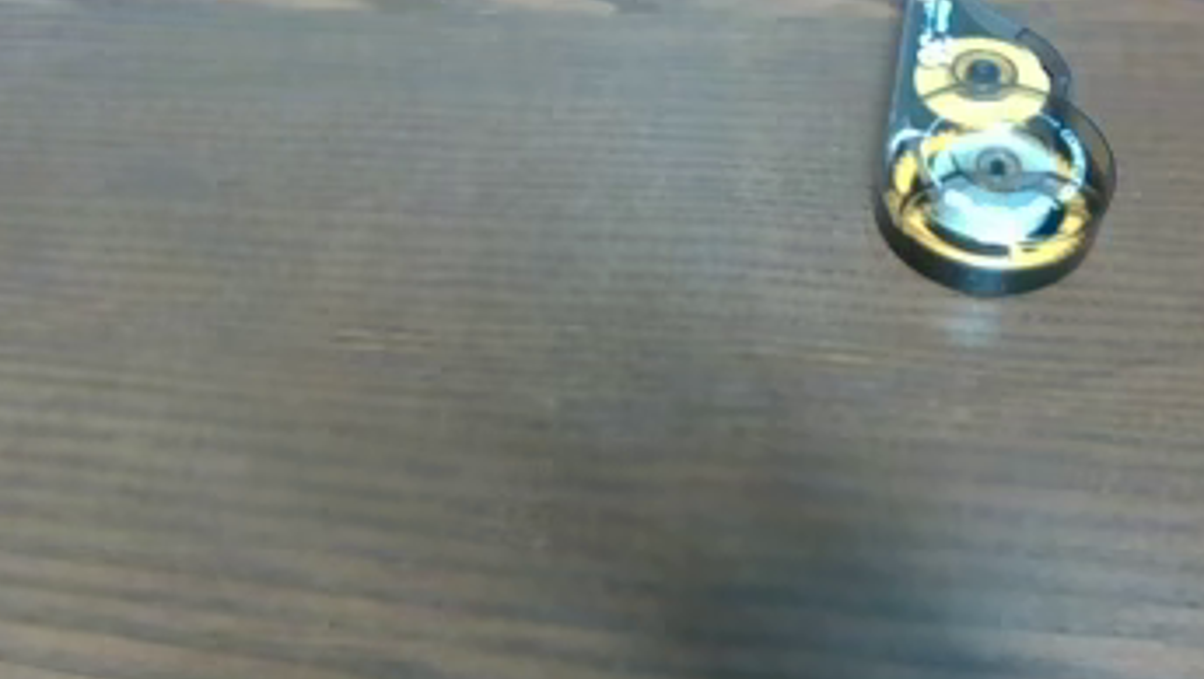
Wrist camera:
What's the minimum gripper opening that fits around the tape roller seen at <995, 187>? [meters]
Probably around 0.045 m.
